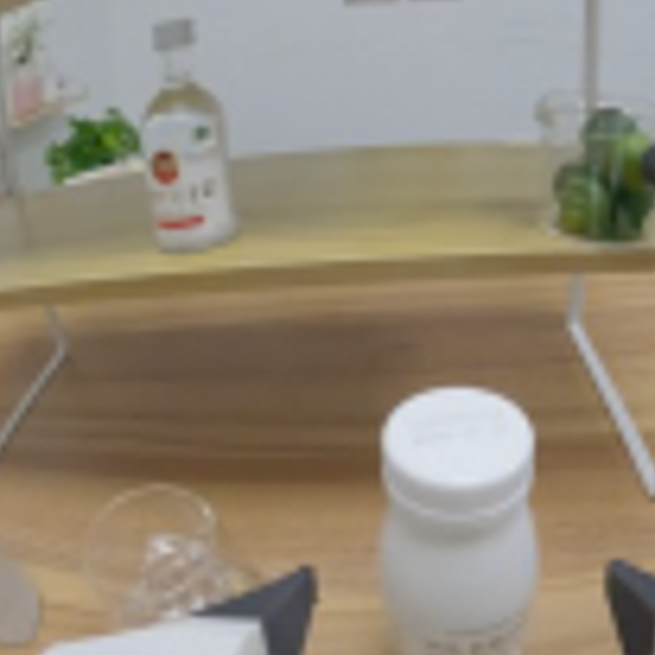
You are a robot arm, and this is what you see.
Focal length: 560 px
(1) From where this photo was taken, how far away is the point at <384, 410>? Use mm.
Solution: 383 mm, roughly.
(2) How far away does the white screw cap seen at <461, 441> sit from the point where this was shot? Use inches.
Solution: Close to 5.0 in.
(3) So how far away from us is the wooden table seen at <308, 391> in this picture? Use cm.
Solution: It's roughly 41.4 cm from the lens.
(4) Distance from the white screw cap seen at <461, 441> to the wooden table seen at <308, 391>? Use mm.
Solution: approx 292 mm
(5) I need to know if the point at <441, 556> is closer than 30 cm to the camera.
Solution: yes
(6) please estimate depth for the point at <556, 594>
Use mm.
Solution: Somewhere near 235 mm.
